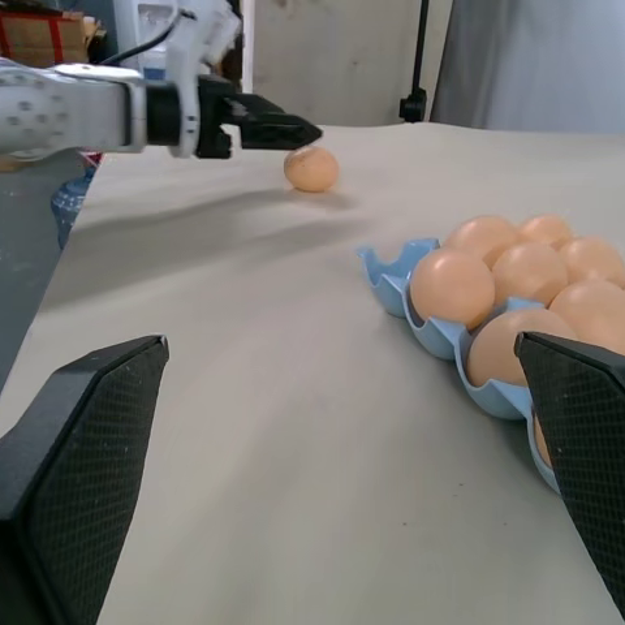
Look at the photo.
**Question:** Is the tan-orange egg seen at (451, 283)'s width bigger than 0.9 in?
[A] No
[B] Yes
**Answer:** B

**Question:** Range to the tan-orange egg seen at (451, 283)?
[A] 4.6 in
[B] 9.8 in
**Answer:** B

